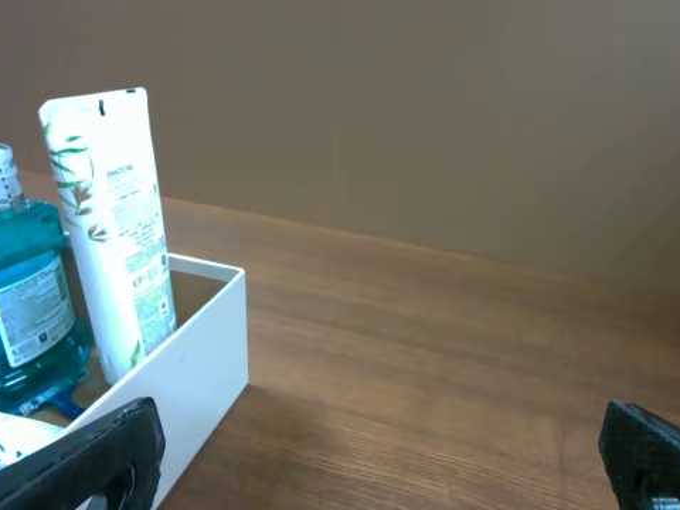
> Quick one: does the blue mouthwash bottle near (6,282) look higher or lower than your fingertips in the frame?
higher
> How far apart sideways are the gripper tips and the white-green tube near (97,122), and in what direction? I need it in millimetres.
left by 155 millimetres
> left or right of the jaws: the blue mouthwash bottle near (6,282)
left
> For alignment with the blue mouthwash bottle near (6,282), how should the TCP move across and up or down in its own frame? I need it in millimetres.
left by 230 millimetres and down by 56 millimetres
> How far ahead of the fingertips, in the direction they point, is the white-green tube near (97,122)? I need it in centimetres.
17 centimetres
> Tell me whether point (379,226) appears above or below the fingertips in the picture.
above
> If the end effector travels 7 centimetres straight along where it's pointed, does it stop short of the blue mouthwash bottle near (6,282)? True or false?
true
